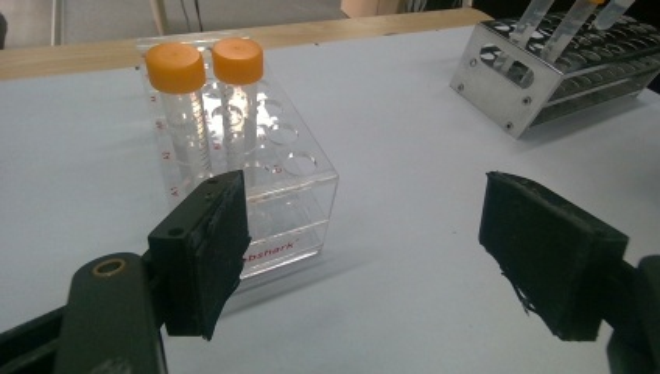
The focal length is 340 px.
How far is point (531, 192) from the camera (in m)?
0.08
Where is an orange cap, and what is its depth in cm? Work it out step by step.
Position in the image: (175, 61)
Opposite edges: (147, 67), (203, 67)
Size in pixels = 203 − 147 = 56 px
Real size ≈ 2.0 cm
Distance from the camera = focal length × real size / size in pixels = 340 × 2.0 / 56 = 12.1 cm
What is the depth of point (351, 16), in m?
2.19
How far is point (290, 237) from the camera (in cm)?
19.2
